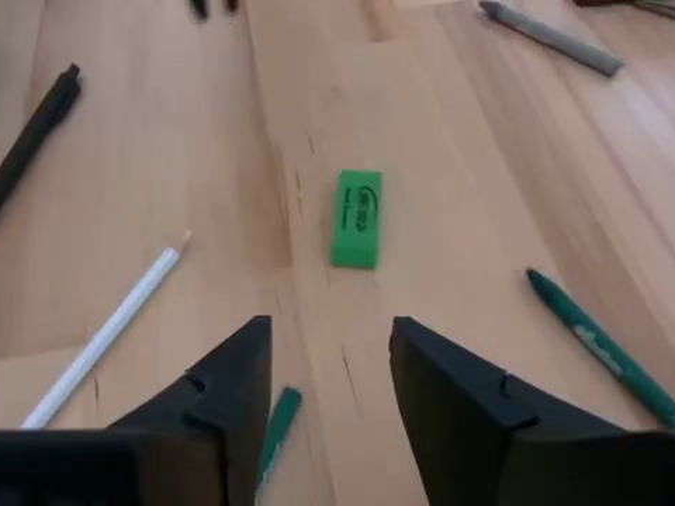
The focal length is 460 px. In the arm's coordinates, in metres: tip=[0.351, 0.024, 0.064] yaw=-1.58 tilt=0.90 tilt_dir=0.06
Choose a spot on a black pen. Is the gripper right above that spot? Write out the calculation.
Black pen: pixel (4, 176)
Spot straight below the gripper: (337, 403)
Offset right in the picture ≈ -0.165 m
Offset up in the picture ≈ 0.112 m
Picture right, in the arm's axes = (cos(yaw), sin(yaw)) = (cos(-1.58), sin(-1.58)) = (-0.009, -1.000)
Picture up, in the arm's axes = (-sin(yaw), cos(yaw)) = (1.000, -0.009)
Move = offset right × picture right + offset up × picture up = -0.165 × (-0.009, -1.000) + 0.112 × (1.000, -0.009) = (0.113, 0.164) m
New position = tip + move = (0.351, 0.024) + (0.113, 0.164) = (0.464, 0.188) m
Length of the move = √(0.113² + 0.164²) = 0.199 m
Lined up (within 0.02 m)? 0.199 ≥ 0.02, so no
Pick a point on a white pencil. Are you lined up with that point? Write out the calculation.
White pencil: pixel (107, 339)
Spot straight below the gripper: (337, 403)
Offset right in the picture ≈ -0.094 m
Offset up in the picture ≈ 0.026 m
Picture right, in the arm's axes = (cos(yaw), sin(yaw)) = (cos(-1.58), sin(-1.58)) = (-0.009, -1.000)
Picture up, in the arm's axes = (-sin(yaw), cos(yaw)) = (1.000, -0.009)
Move = offset right × picture right + offset up × picture up = -0.094 × (-0.009, -1.000) + 0.026 × (1.000, -0.009) = (0.027, 0.094) m
New position = tip + move = (0.351, 0.024) + (0.027, 0.094) = (0.378, 0.118) m
Length of the move = √(0.027² + 0.094²) = 0.098 m
Lined up (within 0.02 m)? 0.098 ≥ 0.02, so no
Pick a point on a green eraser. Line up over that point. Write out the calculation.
Green eraser: pixel (357, 219)
Spot straight below the gripper: (337, 403)
Offset right in the picture ≈ 0.012 m
Offset up in the picture ≈ 0.078 m
Picture right, in the arm's axes = (cos(yaw), sin(yaw)) = (cos(-1.58), sin(-1.58)) = (-0.009, -1.000)
Picture up, in the arm's axes = (-sin(yaw), cos(yaw)) = (1.000, -0.009)
Move = offset right × picture right + offset up × picture up = 0.012 × (-0.009, -1.000) + 0.078 × (1.000, -0.009) = (0.078, -0.013) m
New position = tip + move = (0.351, 0.024) + (0.078, -0.013) = (0.429, 0.011) m
Length of the move = √(0.078² + (-0.013)²) = 0.079 m
Lined up before moving (within 0.02 m)? 0.079 ≥ 0.02, so no
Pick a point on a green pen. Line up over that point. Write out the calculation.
Green pen: pixel (606, 352)
Spot straight below the gripper: (337, 403)
Offset right in the picture ≈ 0.102 m
Offset up in the picture ≈ 0.016 m
Picture right, in the arm's axes = (cos(yaw), sin(yaw)) = (cos(-1.58), sin(-1.58)) = (-0.009, -1.000)
Picture up, in the arm's axes = (-sin(yaw), cos(yaw)) = (1.000, -0.009)
Move = offset right × picture right + offset up × picture up = 0.102 × (-0.009, -1.000) + 0.016 × (1.000, -0.009) = (0.015, -0.102) m
New position = tip + move = (0.351, 0.024) + (0.015, -0.102) = (0.366, -0.078) m
Length of the move = √(0.015² + (-0.102)²) = 0.103 m
Lined up before moving (within 0.02 m)? 0.103 ≥ 0.02, so no
